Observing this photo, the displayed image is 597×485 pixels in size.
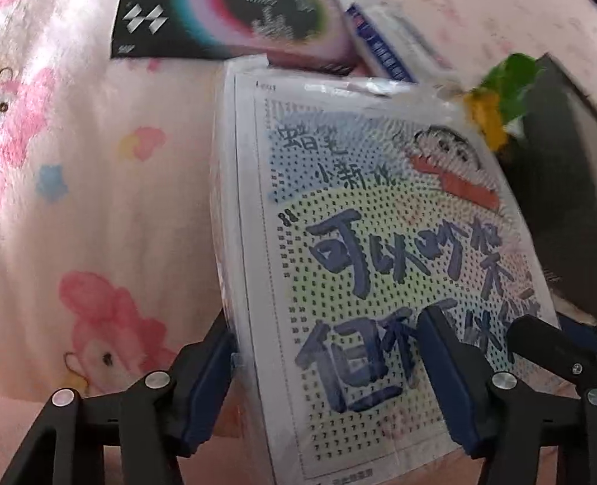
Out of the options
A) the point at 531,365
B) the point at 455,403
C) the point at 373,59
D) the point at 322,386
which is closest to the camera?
the point at 455,403

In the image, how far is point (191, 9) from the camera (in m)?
0.183

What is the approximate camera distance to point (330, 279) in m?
0.111

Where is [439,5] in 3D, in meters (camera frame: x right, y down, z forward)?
(0.188, -0.325, 0.362)

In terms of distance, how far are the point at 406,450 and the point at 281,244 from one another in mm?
82

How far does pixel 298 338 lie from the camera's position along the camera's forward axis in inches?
3.99

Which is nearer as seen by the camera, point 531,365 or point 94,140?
point 531,365

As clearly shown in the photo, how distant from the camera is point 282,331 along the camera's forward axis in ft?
0.331

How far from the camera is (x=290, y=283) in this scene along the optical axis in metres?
0.107

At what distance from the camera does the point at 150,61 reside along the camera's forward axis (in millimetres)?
176

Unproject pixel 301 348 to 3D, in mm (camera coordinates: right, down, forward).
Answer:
(1, 32, 100)

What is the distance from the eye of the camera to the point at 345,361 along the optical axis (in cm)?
10.3

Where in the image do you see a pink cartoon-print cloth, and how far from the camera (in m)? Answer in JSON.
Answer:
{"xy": [50, 151], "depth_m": 0.139}

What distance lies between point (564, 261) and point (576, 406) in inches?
10.13

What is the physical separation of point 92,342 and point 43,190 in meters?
0.077

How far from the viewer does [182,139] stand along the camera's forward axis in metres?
0.175

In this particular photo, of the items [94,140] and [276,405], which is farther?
[94,140]

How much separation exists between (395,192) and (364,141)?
25 millimetres
